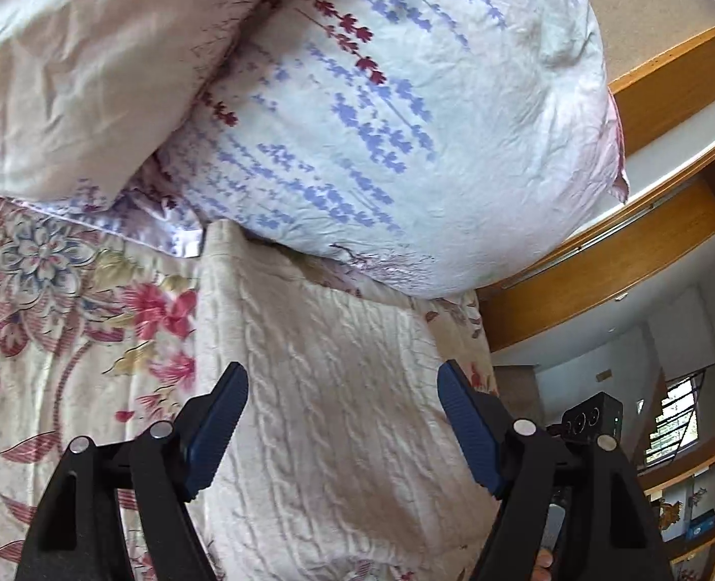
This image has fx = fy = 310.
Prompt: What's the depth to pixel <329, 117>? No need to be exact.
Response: 6 in

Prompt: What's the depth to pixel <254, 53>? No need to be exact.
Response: 5 in

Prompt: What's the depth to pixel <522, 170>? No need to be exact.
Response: 8 in

